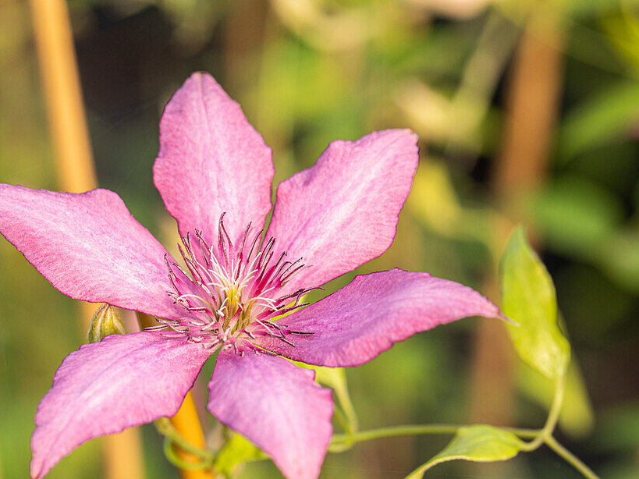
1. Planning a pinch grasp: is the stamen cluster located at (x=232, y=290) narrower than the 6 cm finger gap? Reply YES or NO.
YES
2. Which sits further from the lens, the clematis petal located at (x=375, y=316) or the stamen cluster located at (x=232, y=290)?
The stamen cluster
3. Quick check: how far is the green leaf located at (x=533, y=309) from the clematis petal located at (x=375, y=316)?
4.5 cm
